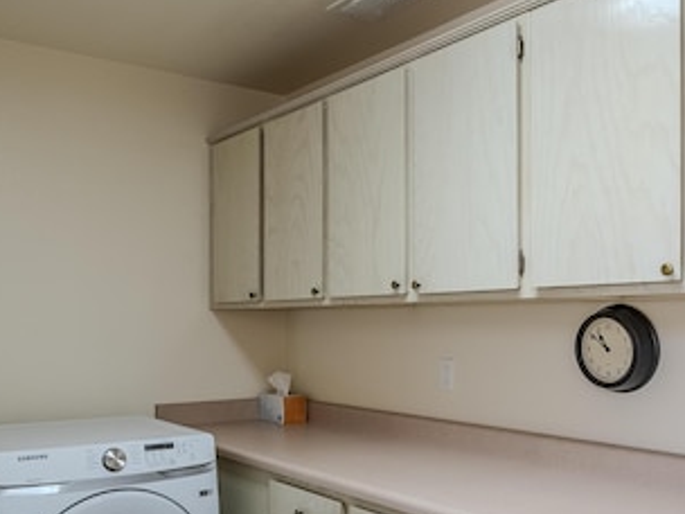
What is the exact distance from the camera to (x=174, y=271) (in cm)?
337

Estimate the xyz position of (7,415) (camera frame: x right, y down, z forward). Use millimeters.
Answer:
(-1261, 606, 2948)

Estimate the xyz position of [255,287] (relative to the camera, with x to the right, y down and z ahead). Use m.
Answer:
(-0.34, 0.13, 3.13)

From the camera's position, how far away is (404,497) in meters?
1.88

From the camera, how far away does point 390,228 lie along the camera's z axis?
2.47 meters

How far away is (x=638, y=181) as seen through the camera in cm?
172

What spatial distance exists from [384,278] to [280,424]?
111 cm

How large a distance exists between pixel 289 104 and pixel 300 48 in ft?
0.84

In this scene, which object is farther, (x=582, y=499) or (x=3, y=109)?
(x=3, y=109)

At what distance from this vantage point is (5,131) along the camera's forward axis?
9.99 feet

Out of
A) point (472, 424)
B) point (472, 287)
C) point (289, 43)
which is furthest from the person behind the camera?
point (289, 43)

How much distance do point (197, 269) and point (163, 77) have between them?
82 cm

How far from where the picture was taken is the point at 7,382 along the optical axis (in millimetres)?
2957

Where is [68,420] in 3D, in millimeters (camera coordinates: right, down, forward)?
(-1058, 639, 3009)

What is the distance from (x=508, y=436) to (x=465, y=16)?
1440mm

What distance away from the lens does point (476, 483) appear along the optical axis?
2.02 metres

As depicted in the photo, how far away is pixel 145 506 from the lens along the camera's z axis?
2347mm

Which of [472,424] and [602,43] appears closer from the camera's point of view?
[602,43]

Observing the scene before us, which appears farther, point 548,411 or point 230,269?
point 230,269

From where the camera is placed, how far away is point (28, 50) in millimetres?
3105

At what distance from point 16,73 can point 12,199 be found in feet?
1.58

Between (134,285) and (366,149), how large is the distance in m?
1.26

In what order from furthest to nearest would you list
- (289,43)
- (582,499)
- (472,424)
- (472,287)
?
(289,43), (472,424), (472,287), (582,499)
